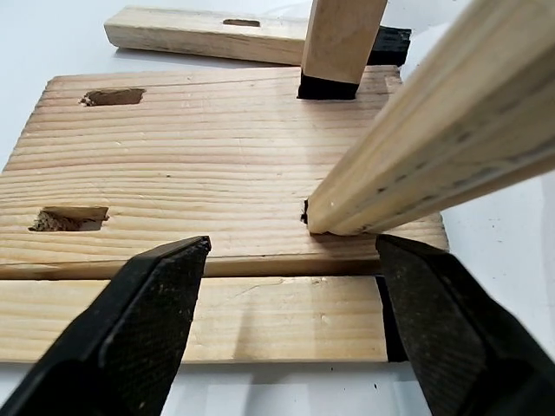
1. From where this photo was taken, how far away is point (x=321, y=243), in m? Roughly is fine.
About 0.12m
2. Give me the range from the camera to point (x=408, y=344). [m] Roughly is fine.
About 0.07m
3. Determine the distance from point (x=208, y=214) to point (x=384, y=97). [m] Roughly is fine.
About 0.13m
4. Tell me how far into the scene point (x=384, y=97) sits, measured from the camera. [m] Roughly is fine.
About 0.17m
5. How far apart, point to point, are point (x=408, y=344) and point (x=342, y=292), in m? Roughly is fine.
About 0.04m
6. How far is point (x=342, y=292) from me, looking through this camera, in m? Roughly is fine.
About 0.12m
